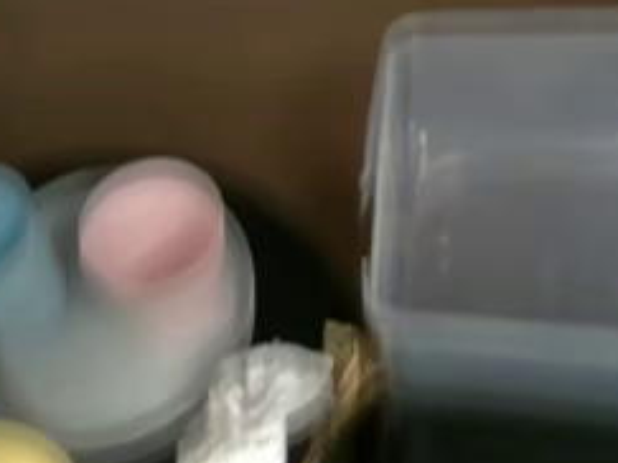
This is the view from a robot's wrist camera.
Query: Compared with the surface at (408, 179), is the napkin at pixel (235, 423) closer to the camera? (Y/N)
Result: Y
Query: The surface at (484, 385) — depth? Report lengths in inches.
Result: Around 16.7 inches
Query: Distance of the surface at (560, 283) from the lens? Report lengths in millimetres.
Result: Around 483 millimetres
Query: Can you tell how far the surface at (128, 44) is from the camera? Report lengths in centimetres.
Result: Around 62.4 centimetres
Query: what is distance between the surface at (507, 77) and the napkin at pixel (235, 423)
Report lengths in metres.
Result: Around 0.247 metres
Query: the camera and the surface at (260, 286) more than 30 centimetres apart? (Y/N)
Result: Y
